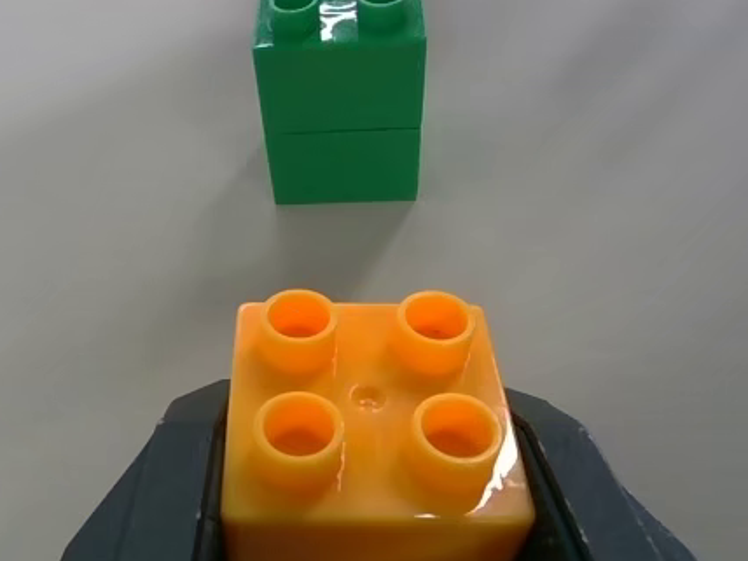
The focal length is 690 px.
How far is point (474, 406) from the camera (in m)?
0.07
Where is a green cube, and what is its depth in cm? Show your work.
Location: (339, 48)
Opposite edges: (253, 39), (426, 33)
Size in pixels = sqrt((426 - 253)^2 + (39 - 33)^2) = 173 px
Physical size: about 3.1 cm
Distance = focal length * physical size / size in pixels = 690 * 3.1 / 173 = 12.4 cm
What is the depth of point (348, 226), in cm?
14.8
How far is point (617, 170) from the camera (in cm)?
14.6
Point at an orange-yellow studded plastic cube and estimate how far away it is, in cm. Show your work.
Location: (378, 511)
Opposite edges: (224, 472), (525, 475)
Size in pixels = sqrt((525 - 224)^2 + (475 - 472)^2) = 301 px
Physical size: about 3.1 cm
Distance = focal length * physical size / size in pixels = 690 * 3.1 / 301 = 7.1 cm
